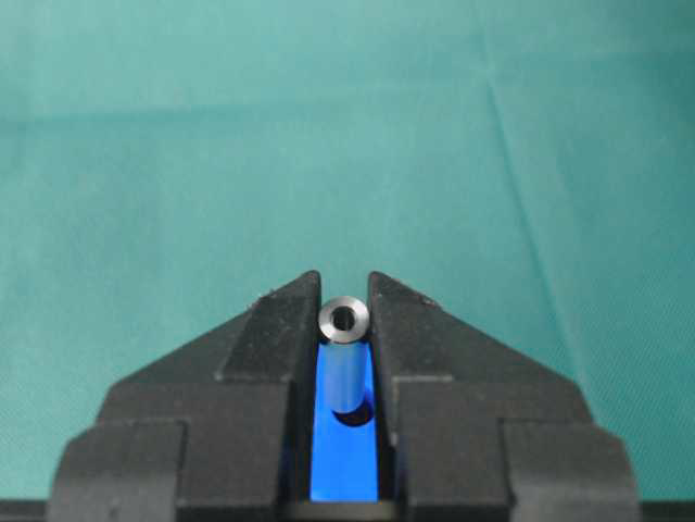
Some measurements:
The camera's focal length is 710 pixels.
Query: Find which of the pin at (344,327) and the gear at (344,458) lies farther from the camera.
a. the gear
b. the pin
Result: a
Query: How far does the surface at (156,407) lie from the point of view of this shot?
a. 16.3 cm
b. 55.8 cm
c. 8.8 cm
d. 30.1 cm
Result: c
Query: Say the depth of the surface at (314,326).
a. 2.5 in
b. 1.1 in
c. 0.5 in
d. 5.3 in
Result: d
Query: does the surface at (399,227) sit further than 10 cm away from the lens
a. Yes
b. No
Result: a
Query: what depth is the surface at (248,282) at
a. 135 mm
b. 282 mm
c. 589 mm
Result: b
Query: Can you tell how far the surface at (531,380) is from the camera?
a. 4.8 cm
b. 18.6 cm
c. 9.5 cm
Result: c
